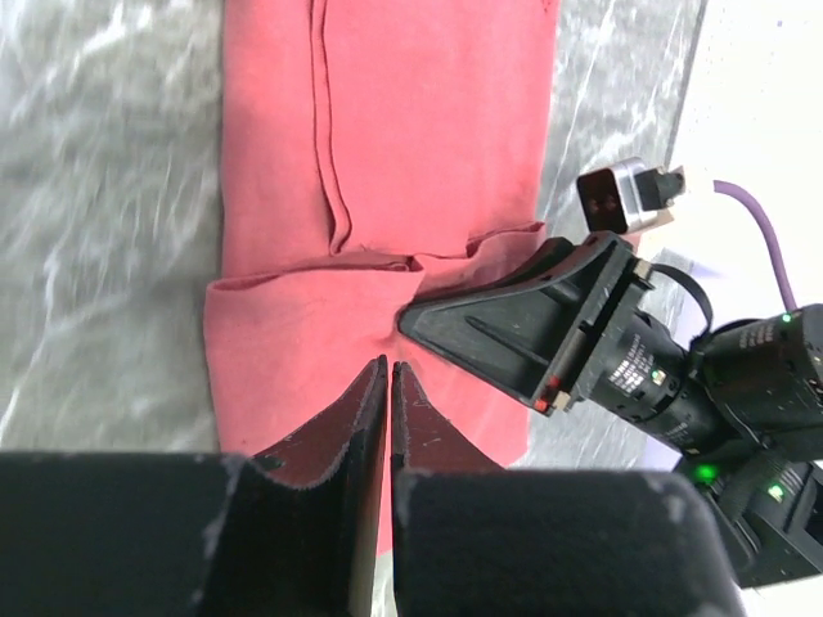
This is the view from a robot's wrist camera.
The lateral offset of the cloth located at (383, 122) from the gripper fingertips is 0.3 inches left.
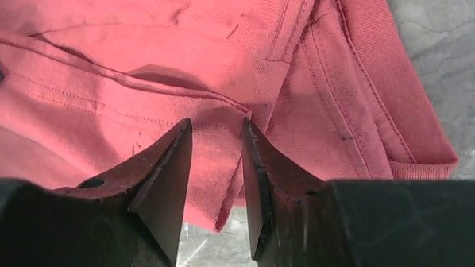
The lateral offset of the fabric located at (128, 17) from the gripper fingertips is 1.8 inches left.
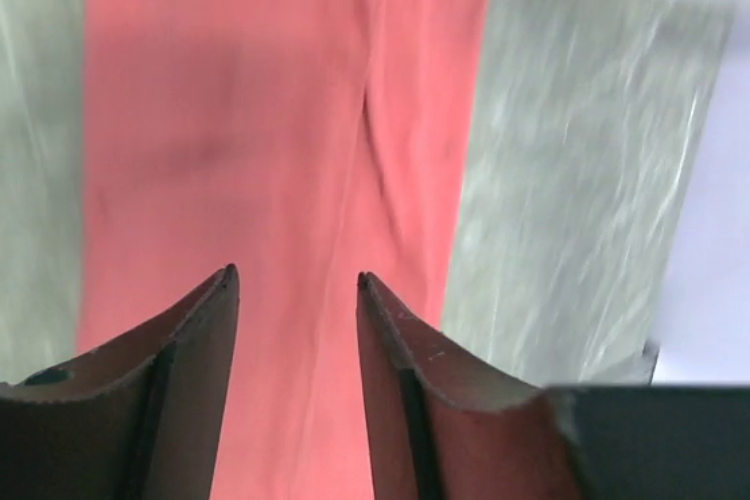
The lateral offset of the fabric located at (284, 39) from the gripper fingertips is 0.5 inches left.
